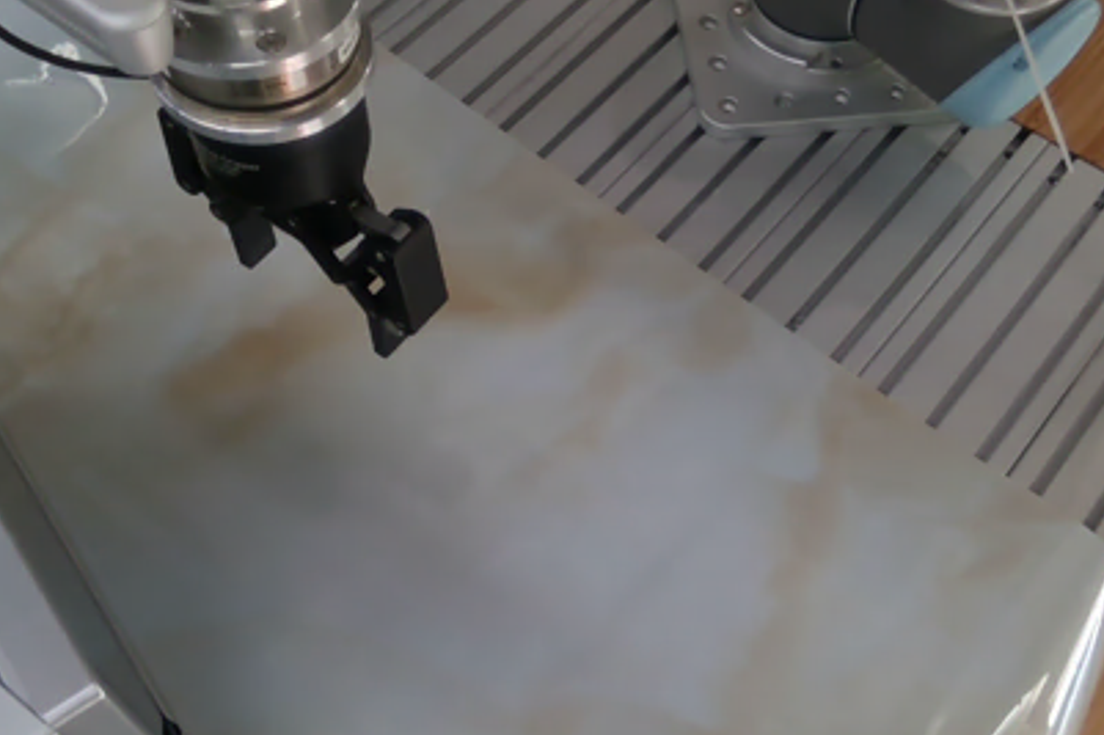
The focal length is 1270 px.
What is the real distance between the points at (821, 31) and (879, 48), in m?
0.07
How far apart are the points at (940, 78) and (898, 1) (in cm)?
6.1
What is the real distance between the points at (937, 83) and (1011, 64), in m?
0.06
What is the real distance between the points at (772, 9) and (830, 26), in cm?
4.8
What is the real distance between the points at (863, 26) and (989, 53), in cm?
10.5
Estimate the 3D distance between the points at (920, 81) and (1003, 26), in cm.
8.4
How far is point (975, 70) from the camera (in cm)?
86.9
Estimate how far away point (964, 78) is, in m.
0.88
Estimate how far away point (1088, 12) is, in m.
0.85
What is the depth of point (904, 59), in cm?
91.2
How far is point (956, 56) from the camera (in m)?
0.87
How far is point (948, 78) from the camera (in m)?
0.89
